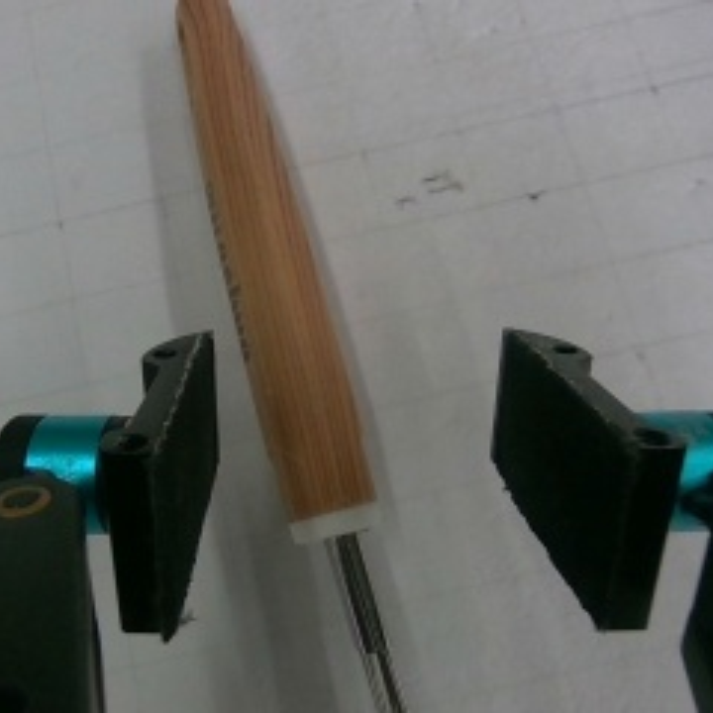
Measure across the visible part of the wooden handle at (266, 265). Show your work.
Real span: about 1.7 cm
Edges: (227, 276), (310, 255)
Span in pixels = sqrt((310 - 227)^2 + (276 - 255)^2) = 86 px
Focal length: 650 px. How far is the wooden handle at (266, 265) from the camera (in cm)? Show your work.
Depth = focal length * real span / span in pixels = 650 * 1.7 / 86 = 12.8 cm
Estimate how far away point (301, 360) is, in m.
0.119
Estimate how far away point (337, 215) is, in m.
0.148
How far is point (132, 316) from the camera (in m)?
0.144
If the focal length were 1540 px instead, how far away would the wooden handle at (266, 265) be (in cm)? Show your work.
Depth = focal length * real span / span in pixels = 1540 * 1.7 / 86 = 30.4 cm
